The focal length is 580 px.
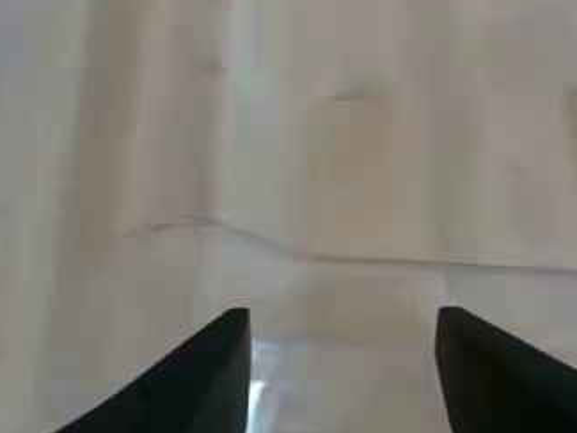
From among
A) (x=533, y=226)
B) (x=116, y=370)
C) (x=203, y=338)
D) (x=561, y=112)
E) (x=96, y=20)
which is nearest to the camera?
(x=203, y=338)

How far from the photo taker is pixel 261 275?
0.260m

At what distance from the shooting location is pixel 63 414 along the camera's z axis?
0.236 m

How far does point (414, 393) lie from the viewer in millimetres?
237

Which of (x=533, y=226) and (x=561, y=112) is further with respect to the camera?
(x=561, y=112)

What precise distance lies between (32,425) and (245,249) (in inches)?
4.50

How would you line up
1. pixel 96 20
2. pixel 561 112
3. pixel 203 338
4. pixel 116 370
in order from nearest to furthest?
pixel 203 338, pixel 116 370, pixel 561 112, pixel 96 20

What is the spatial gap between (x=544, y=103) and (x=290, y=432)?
20.6cm

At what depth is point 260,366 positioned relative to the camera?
243 millimetres

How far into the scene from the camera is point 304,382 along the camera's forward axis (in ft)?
0.787

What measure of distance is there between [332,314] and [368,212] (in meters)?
0.053

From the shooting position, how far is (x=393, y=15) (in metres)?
0.322

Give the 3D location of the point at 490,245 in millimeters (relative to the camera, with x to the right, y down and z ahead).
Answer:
(93, 14, 264)

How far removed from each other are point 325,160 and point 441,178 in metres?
0.056

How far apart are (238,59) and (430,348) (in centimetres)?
17.6

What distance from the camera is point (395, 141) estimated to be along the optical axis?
0.288 metres

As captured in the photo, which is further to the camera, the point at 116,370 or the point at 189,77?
the point at 189,77

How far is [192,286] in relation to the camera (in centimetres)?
25.8

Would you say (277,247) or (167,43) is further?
(167,43)

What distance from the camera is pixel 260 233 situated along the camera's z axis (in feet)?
0.881

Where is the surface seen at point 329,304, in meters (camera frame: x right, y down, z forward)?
(0.018, 0.039, 0.254)

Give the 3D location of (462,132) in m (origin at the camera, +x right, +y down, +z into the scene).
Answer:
(0.087, -0.042, 0.290)

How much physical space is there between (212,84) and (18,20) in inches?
4.57
